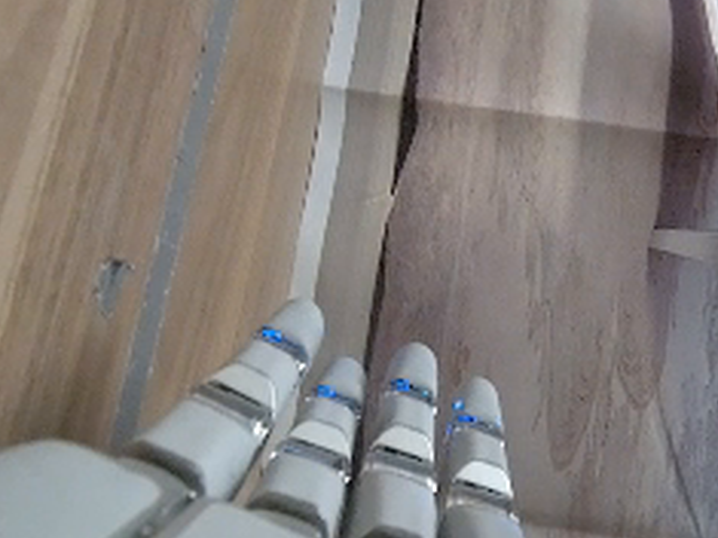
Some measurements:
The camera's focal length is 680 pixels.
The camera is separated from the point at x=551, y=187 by 42.5 centimeters.
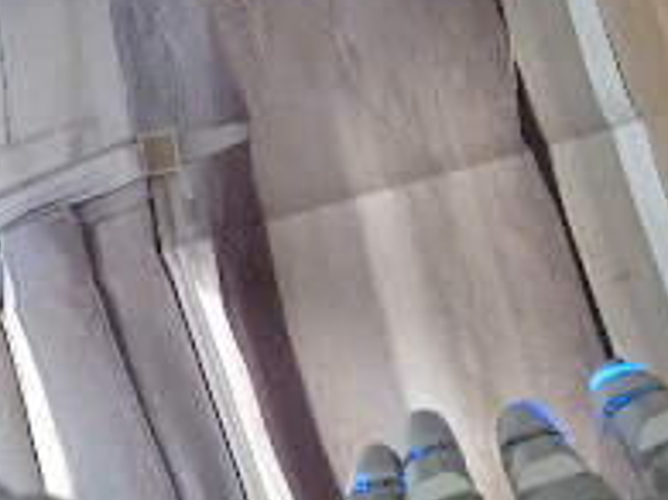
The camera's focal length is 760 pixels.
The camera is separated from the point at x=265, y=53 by 51.0 centimeters.
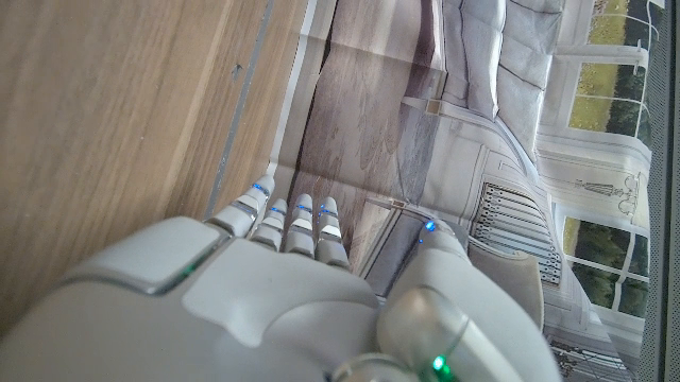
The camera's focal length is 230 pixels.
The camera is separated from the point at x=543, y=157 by 56.7 centimeters.
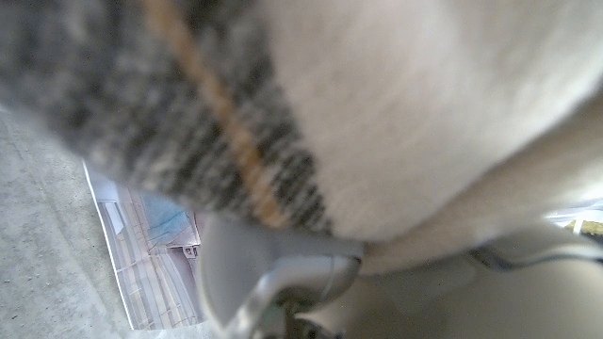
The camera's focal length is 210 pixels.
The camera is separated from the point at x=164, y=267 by 85.8 centimeters.
